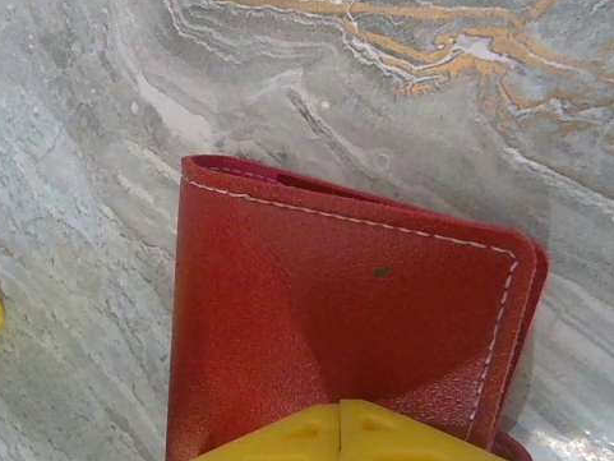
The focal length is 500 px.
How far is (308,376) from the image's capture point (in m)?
0.099

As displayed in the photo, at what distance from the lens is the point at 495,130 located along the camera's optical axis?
90 mm

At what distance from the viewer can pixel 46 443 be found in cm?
17.6

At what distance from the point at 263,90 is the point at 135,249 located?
0.192ft

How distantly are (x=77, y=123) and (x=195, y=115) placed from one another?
41 mm

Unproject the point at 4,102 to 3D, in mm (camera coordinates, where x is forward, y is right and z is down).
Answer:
(152, -89, -38)

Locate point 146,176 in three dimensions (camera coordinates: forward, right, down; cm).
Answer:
(13.2, -4.2, -1.4)

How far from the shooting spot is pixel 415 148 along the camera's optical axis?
9.8 centimetres

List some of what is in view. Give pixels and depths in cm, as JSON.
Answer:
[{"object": "card holder", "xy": [332, 302], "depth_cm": 9.3}]

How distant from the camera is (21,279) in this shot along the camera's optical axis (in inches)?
6.48

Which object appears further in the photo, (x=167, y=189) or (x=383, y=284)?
(x=167, y=189)

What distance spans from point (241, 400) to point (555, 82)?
0.088m

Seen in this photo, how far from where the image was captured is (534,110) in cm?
8.7

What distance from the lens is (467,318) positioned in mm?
83

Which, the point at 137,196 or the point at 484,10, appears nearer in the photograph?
the point at 484,10

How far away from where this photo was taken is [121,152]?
134 millimetres

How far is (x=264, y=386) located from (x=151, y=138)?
6.8cm

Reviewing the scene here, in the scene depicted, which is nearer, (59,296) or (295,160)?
(295,160)
